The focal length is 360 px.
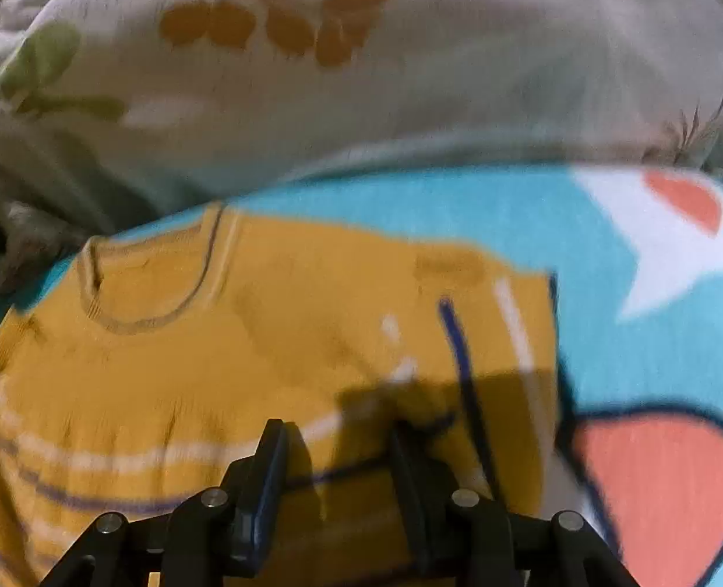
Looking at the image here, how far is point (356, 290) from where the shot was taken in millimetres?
139

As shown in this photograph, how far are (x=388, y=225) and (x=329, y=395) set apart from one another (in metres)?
0.084

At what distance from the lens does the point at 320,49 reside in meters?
0.113

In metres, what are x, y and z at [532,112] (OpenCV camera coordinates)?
(0.078, -0.084, 0.135)

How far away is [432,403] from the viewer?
0.359ft

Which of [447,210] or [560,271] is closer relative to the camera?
[560,271]

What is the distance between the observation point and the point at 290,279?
150mm

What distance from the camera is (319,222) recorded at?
159 millimetres

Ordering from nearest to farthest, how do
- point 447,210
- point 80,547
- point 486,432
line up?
point 80,547 < point 486,432 < point 447,210

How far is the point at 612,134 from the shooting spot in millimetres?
138

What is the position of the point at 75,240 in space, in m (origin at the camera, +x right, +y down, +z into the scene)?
(-0.295, -0.066, 0.285)

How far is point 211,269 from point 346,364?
0.294ft

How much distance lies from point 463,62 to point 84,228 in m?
0.369

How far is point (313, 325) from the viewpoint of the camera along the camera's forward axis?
0.136 m

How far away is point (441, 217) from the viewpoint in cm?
16.2

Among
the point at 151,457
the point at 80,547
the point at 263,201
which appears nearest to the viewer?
the point at 80,547

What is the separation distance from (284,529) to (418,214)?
14.3 cm

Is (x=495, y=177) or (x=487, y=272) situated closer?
(x=487, y=272)

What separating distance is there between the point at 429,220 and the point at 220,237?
102 mm

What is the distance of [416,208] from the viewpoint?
167mm

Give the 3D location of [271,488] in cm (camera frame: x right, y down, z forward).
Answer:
(-2.3, 5.0, 8.0)

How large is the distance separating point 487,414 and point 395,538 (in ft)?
0.161

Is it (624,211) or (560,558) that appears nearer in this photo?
(560,558)
